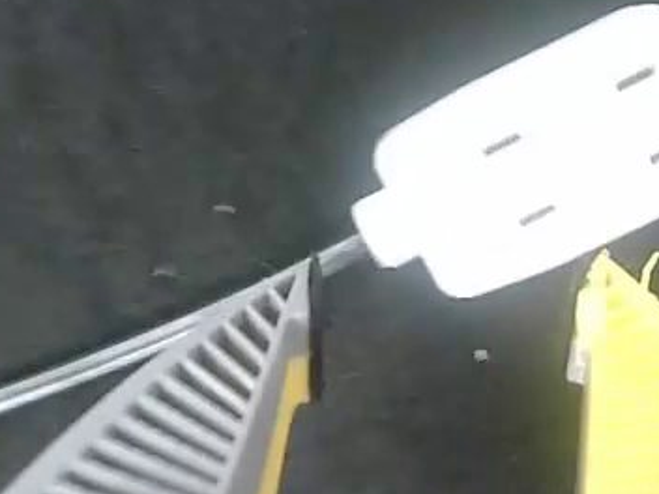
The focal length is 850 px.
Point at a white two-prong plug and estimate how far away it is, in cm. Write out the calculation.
Location: (596, 135)
Edge pixels: (493, 72), (580, 252)
Size in pixels = sqrt((580 - 493)^2 + (252 - 72)^2) = 200 px
Physical size ≈ 3.4 cm
Depth = focal length * physical size / size in pixels = 850 * 3.4 / 200 = 14.4 cm
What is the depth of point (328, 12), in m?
0.151
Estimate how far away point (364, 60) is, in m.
0.152
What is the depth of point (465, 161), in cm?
14.4
